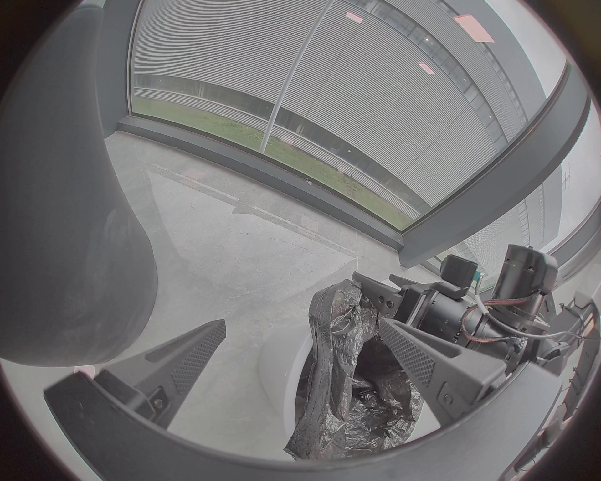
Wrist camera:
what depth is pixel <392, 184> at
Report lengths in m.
0.541
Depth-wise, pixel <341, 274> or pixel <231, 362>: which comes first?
pixel <231, 362>
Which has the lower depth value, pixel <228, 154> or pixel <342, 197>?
pixel <228, 154>
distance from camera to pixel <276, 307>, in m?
0.360
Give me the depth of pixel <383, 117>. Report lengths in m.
0.373
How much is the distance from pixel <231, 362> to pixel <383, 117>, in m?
0.726
